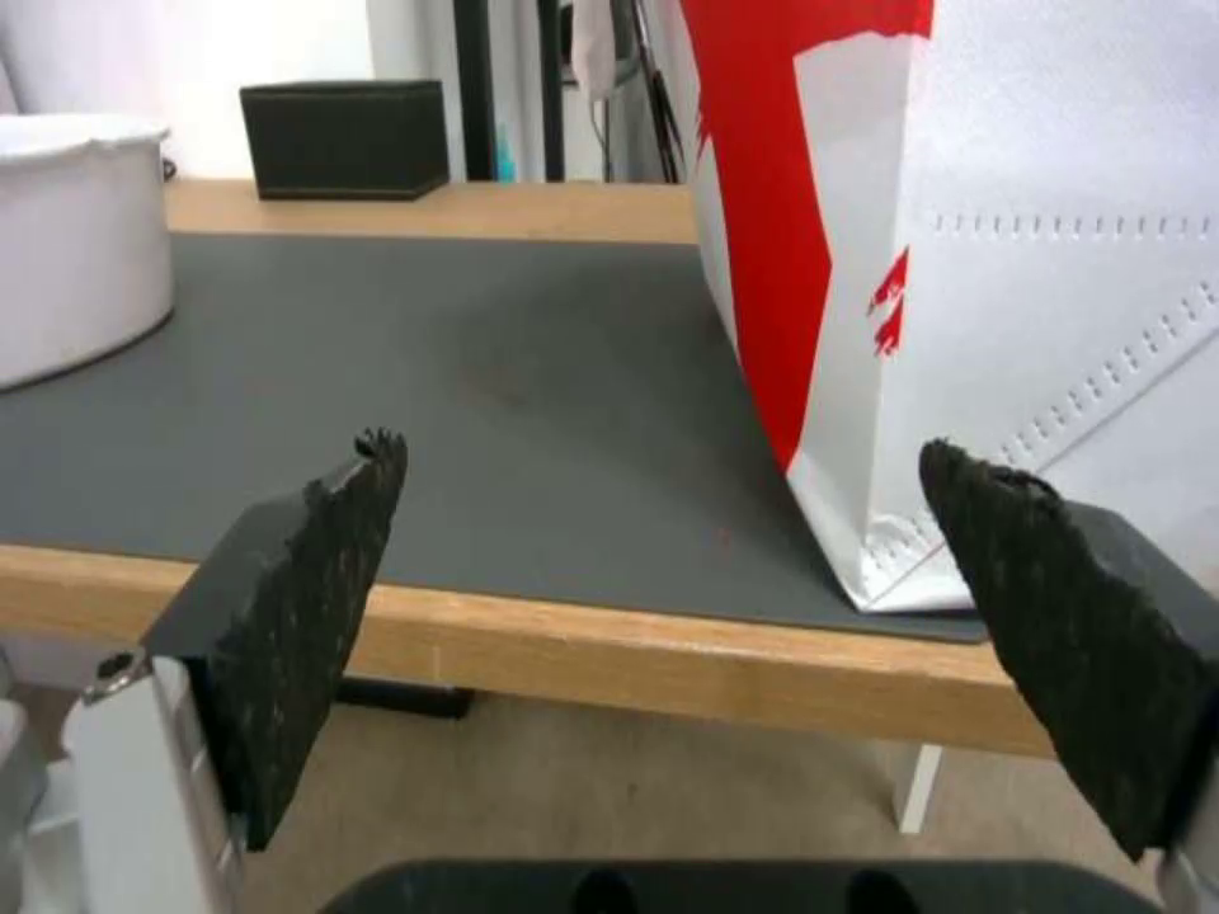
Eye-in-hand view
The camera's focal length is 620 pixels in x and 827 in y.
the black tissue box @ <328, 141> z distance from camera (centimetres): 71.7
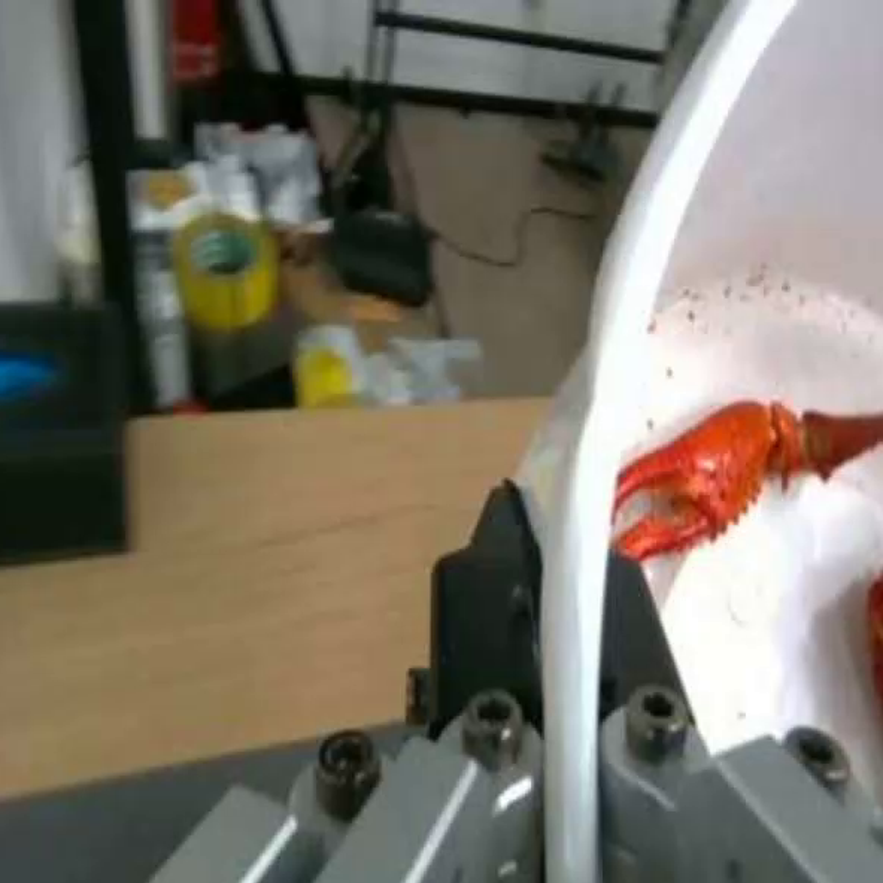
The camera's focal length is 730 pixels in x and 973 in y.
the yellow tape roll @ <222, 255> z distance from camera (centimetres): 92.9
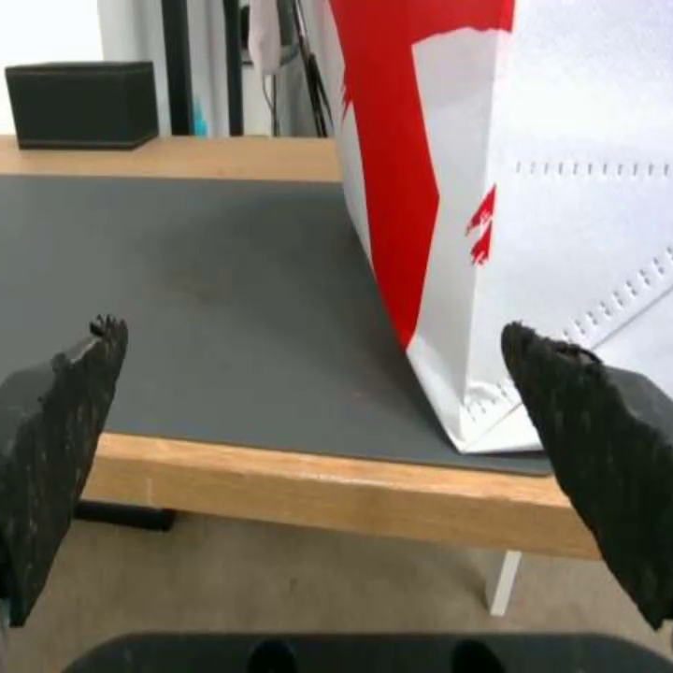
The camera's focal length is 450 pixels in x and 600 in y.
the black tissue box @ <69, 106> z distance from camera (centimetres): 71.8
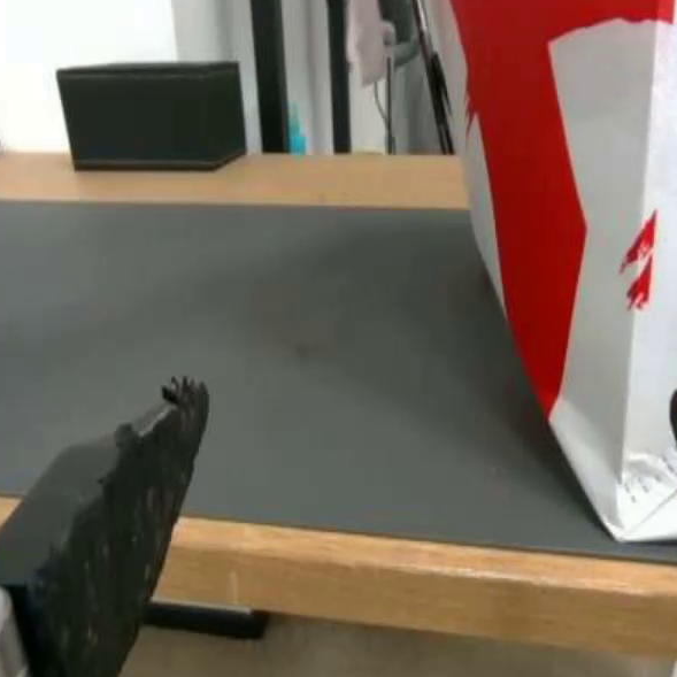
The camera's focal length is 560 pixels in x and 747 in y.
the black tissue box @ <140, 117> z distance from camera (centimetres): 71.7
